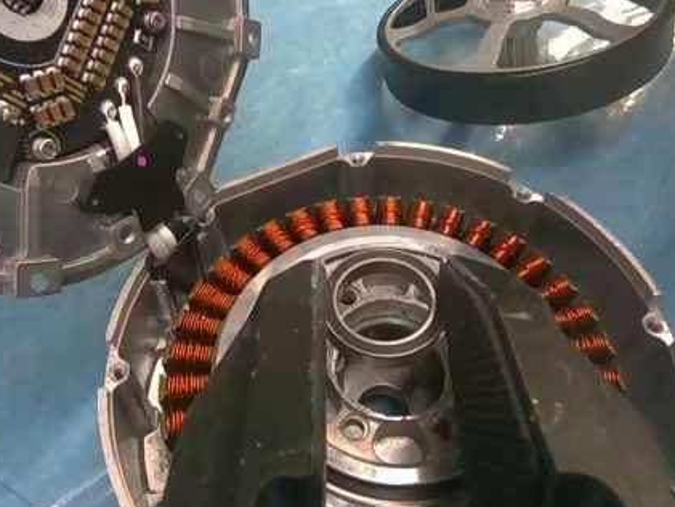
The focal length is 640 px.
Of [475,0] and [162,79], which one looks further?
[475,0]

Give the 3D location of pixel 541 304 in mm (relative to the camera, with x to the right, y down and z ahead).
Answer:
(26, 6, 83)

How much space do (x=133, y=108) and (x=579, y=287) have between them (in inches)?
3.38

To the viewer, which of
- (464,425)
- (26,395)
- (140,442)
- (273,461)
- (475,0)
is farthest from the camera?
(475,0)

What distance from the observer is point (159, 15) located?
0.11m

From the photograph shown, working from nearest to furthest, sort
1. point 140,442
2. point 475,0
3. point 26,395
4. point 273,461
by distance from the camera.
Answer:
point 273,461 → point 140,442 → point 26,395 → point 475,0

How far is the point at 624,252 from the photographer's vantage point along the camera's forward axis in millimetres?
109

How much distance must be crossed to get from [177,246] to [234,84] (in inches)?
1.32

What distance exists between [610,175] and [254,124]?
0.10m

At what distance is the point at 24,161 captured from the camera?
3.98 inches

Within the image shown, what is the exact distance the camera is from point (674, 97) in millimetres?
204

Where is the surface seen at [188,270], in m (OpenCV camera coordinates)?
(-0.028, 0.003, 0.120)

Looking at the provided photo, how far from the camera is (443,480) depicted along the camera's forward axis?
0.09 meters

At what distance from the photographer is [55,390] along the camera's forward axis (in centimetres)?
13.1

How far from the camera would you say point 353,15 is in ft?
0.73

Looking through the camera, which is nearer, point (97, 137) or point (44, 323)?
point (97, 137)

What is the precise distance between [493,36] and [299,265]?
0.10 meters

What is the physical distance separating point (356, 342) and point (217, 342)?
0.081ft

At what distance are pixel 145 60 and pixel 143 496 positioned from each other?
0.246 ft

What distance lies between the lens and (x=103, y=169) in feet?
0.35

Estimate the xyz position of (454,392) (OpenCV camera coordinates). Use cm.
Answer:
(1.6, 1.9, 8.9)

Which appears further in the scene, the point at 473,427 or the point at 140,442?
the point at 140,442

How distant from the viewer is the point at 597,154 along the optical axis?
18.7 centimetres
